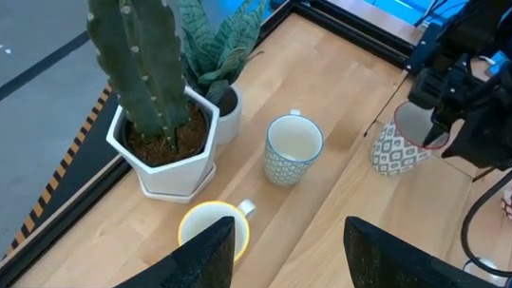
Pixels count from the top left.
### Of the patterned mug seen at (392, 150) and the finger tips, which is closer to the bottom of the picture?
the finger tips

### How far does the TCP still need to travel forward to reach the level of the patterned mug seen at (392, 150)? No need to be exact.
35 cm

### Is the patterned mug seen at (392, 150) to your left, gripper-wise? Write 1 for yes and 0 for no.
0

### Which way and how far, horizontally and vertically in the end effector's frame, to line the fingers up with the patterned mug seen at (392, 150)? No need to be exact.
19 cm to the right; 7 cm down

